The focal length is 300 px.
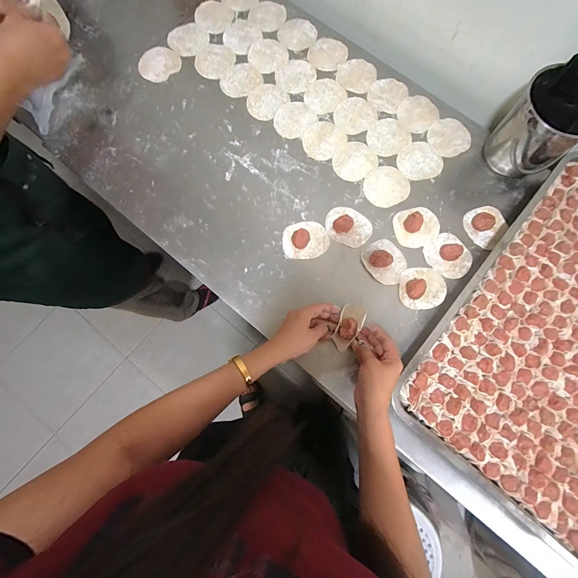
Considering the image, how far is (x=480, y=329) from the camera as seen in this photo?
1.595ft

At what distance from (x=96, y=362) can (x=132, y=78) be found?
114.3 cm

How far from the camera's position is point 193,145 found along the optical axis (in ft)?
1.914

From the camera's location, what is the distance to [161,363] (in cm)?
127.7

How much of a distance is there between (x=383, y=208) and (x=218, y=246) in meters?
0.318

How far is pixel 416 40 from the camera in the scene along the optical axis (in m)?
0.576

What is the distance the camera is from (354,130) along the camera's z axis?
596 mm

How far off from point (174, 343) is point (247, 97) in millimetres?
1009

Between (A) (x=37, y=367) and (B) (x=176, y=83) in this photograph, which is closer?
(B) (x=176, y=83)

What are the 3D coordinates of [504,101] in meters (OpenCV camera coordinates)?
(0.420, -0.366, 0.577)

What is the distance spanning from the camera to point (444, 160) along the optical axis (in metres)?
0.580

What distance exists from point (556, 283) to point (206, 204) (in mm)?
634

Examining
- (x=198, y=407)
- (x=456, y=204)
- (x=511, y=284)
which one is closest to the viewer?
(x=198, y=407)

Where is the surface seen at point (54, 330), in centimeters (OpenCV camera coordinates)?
(-101.3, 18.0, 127.6)

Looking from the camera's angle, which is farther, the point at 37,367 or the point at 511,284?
the point at 37,367

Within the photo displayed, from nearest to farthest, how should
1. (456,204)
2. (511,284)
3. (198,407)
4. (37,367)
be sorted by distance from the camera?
(198,407)
(511,284)
(456,204)
(37,367)

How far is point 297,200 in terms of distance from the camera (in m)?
0.566

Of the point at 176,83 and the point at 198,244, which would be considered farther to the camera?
the point at 176,83

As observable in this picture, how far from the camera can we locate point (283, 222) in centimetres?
55.5

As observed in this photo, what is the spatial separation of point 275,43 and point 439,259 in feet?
1.864

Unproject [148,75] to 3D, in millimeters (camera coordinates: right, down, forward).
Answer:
(-288, -436, 605)

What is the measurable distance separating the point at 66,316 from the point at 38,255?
2.904 feet

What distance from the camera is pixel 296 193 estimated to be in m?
0.568
